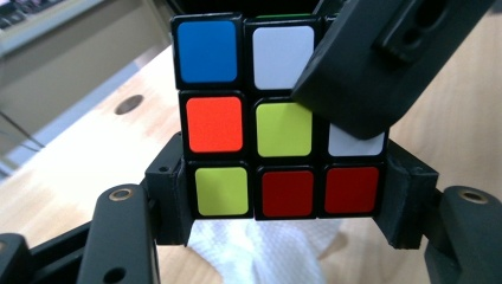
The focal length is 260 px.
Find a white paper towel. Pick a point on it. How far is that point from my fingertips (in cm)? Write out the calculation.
Where the fingertips would meet: pixel (273, 146), depth ≈ 11.2 cm
White paper towel: pixel (264, 251), depth ≈ 17.4 cm
Ahead = object depth - fingertip depth = 17.4 - 11.2 = 6.2 cm
Right of the fingertips ≈ 0.0 cm
Down from the fingertips ≈ 7.2 cm
Distance = √(ahead² + right² + down²) = √(6.2² + 0.0² + 7.2²) = 9.5 cm
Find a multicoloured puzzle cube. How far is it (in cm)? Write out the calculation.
Pixel: (280, 168)
Opposite edges: (277, 16), (285, 218)
Span in the image = √((285 - 277)² + (218 - 16)²) = 202 px
Physical span ≈ 6.2 cm
Distance from the camera = focal length · physical span / span in the image = 260 · 6.2 / 202 = 8.0 cm
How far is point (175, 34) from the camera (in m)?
0.070
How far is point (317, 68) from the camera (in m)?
0.064
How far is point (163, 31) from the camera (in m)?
1.796
